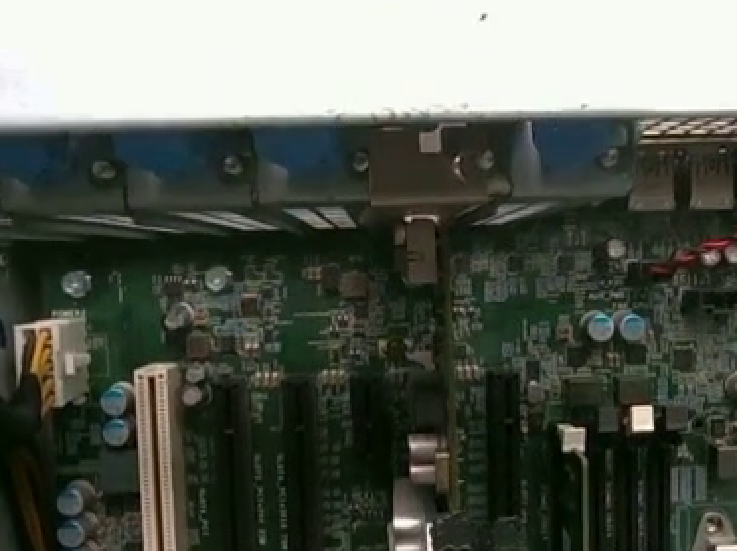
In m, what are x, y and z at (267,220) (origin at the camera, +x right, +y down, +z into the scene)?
(-0.020, -0.011, 0.163)

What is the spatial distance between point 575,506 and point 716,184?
0.331 feet

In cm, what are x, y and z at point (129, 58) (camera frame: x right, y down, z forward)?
(-2.6, -2.4, 8.8)

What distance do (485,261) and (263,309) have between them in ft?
0.224

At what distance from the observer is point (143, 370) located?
0.229 metres

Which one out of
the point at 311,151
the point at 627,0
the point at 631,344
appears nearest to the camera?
the point at 627,0

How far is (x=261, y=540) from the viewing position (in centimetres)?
23.8

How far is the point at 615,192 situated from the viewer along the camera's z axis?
5.05 inches

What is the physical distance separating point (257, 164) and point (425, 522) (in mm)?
95

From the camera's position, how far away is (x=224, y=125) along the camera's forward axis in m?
0.089

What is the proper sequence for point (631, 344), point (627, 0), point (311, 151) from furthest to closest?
point (631, 344), point (311, 151), point (627, 0)

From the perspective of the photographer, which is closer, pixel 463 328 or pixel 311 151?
pixel 311 151

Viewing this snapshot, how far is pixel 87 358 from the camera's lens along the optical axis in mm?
232

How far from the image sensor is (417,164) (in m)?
0.127

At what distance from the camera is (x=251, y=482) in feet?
0.775

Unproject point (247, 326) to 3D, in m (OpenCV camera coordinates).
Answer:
(-0.036, 0.016, 0.238)

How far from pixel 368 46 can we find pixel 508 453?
170 millimetres

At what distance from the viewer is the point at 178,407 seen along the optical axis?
232 millimetres

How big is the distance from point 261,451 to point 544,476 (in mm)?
87

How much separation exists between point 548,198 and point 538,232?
4.15 inches

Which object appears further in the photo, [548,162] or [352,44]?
[548,162]

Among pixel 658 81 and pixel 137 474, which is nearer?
pixel 658 81

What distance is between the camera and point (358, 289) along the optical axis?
23.6cm
